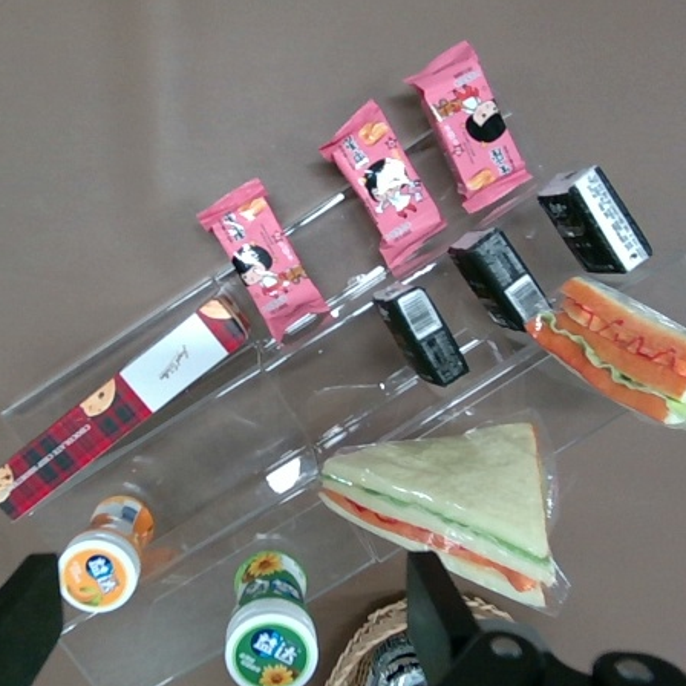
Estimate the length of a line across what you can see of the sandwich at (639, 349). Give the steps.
Real span ~ 5.6 cm
Opposite edges: (611, 398), (660, 314)
Span in pixels = sqrt((660 - 611)**2 + (398 - 314)**2) = 97 px
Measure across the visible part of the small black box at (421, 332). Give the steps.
Real span ~ 3.4 cm
Opposite edges: (400, 345), (443, 320)
Span in pixels = sqrt((443 - 400)**2 + (345 - 320)**2) = 50 px
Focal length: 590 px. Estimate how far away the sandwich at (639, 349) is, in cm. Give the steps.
Depth = focal length * real span / span in pixels = 590 * 5.6 / 97 = 34.1 cm
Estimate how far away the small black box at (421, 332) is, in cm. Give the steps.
Depth = focal length * real span / span in pixels = 590 * 3.4 / 50 = 40.1 cm
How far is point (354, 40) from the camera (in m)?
0.511
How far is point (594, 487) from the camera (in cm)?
57.3
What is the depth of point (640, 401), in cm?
31.5
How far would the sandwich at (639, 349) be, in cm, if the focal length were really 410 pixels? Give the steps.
Depth = focal length * real span / span in pixels = 410 * 5.6 / 97 = 23.7 cm
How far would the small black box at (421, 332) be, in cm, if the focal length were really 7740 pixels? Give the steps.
Depth = focal length * real span / span in pixels = 7740 * 3.4 / 50 = 526.3 cm
